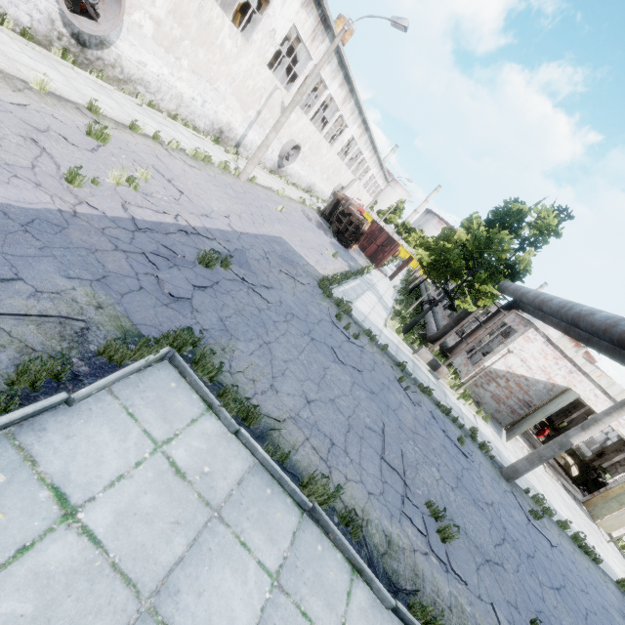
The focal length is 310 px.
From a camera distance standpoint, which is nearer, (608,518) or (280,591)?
(280,591)

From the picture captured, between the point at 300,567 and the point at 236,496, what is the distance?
3.76 ft

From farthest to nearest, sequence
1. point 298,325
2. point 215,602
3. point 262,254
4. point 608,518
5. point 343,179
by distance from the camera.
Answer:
1. point 343,179
2. point 608,518
3. point 262,254
4. point 298,325
5. point 215,602

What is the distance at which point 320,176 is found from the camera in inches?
1451

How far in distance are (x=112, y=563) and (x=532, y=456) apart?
13.1 m

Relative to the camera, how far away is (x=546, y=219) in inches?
547

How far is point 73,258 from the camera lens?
4.93 metres

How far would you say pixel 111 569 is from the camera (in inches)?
106

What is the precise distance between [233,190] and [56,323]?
40.4 ft

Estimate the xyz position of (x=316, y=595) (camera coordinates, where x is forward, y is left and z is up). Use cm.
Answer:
(372, -5, -337)

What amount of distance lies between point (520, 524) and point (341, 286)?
11019 mm

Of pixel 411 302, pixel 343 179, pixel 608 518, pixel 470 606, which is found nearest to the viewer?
pixel 470 606

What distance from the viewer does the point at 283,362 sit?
6914mm

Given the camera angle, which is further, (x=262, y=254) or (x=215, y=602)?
(x=262, y=254)

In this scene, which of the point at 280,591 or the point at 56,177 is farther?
the point at 56,177

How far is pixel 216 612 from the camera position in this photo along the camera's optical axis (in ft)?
9.70

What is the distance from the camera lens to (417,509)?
631 centimetres

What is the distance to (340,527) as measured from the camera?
4688 millimetres

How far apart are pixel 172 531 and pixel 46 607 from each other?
1.03m

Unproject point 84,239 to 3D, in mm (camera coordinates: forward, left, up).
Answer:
(5398, 3939, 1257)

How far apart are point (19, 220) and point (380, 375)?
9465mm

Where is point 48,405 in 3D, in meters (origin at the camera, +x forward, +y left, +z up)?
(3.12, 2.64, -0.93)

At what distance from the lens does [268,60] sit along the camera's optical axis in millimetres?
18500
